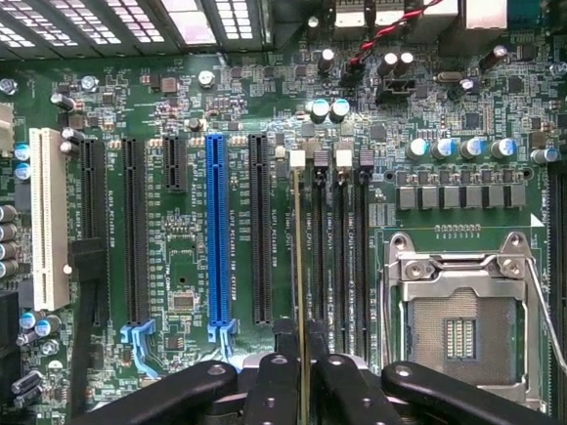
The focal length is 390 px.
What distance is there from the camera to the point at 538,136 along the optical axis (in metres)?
0.187

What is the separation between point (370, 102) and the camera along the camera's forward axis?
7.45 inches

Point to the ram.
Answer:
[298, 257]

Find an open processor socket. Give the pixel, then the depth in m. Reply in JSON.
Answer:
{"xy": [461, 336], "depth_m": 0.187}

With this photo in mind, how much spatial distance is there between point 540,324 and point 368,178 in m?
0.111

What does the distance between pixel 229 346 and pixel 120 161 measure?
0.105 meters

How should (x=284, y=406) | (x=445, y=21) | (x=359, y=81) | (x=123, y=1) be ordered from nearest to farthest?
(x=284, y=406), (x=123, y=1), (x=445, y=21), (x=359, y=81)

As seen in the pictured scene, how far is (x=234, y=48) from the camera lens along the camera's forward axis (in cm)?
18.7

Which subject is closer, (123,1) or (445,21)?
(123,1)

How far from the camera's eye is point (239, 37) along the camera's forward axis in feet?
0.575

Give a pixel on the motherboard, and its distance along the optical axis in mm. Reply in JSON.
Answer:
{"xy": [179, 101], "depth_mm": 190}

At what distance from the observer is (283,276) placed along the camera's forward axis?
189 mm

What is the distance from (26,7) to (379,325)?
0.202 metres

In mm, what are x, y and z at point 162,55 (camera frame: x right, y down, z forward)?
(-60, -79, 190)

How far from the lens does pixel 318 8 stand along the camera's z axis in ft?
0.587

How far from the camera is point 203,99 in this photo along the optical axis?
0.190 m

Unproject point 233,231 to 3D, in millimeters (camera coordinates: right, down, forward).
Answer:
(-25, 9, 190)

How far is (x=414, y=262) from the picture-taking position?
0.185 meters

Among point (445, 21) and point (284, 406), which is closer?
point (284, 406)

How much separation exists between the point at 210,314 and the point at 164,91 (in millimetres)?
111
